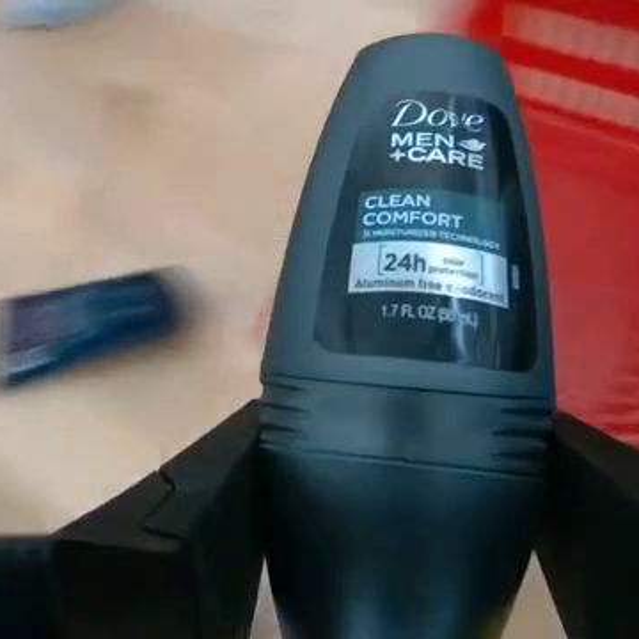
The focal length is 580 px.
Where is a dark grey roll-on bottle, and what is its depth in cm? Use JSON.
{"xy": [407, 375], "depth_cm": 8.0}
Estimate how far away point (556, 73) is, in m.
0.213
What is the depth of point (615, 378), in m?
0.197
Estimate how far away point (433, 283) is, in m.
0.083
